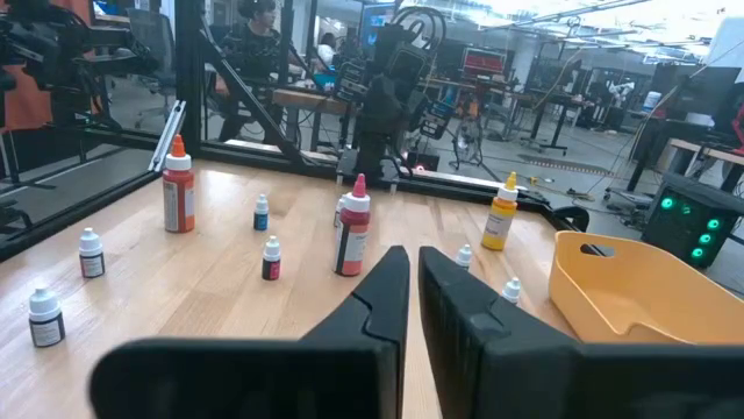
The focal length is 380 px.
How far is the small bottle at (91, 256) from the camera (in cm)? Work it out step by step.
Real size ≈ 4.8 cm
Edge pixels: (91, 228), (91, 277)
Apparent size = 277 - 228 = 49 px
Depth = focal length * real size / apparent size = 380 * 4.8 / 49 = 37.2 cm
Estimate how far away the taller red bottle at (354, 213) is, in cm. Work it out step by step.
Real size ≈ 12.0 cm
Edge pixels: (345, 275), (361, 174)
Apparent size = sqrt((361 - 345)^2 + (275 - 174)^2) = 102 px
Depth = focal length * real size / apparent size = 380 * 12.0 / 102 = 44.7 cm
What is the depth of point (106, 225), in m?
0.47
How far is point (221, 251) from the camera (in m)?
0.45
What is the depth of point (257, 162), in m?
0.77
